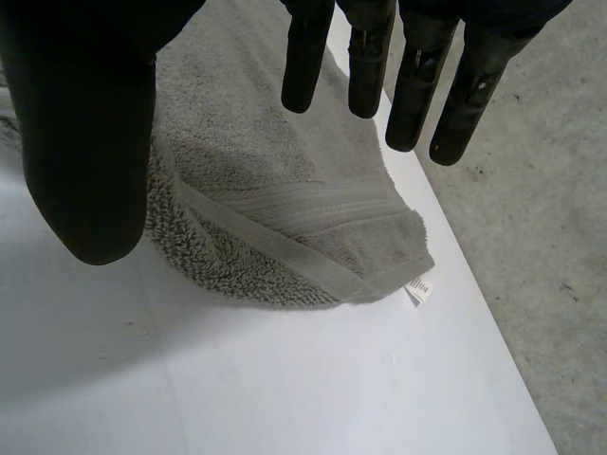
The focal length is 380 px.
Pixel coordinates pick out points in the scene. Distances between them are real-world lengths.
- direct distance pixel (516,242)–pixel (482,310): 11.5 cm
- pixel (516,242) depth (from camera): 55.5 cm
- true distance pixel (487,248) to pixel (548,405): 23.8 cm
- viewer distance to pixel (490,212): 57.4 cm
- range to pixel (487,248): 57.8 cm
